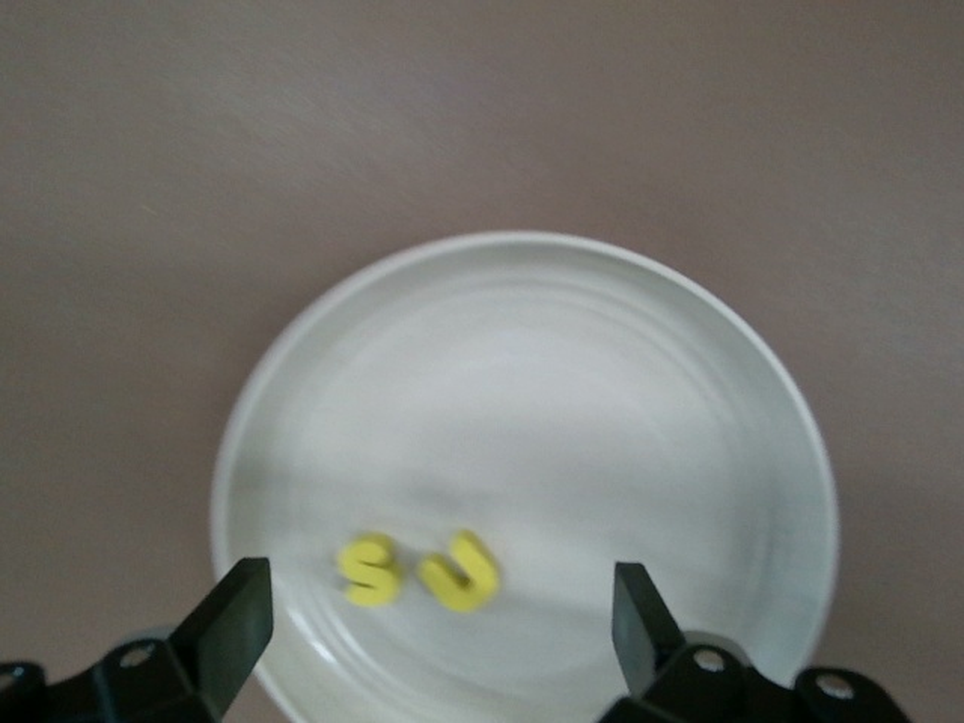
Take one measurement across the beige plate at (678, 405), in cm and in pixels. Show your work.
True size: about 19.4 cm
Edge pixels: (214, 477), (832, 477)
Size in pixels = 832 - 214 = 618 px
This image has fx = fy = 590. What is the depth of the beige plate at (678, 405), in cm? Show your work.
Distance from the camera = focal length * true size / size in pixels = 590 * 19.4 / 618 = 18.5 cm
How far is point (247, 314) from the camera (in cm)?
20.8
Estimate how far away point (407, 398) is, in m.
0.20
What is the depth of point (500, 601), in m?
0.21
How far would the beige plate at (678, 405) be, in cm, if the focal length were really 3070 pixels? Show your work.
Distance from the camera = focal length * true size / size in pixels = 3070 * 19.4 / 618 = 96.4 cm
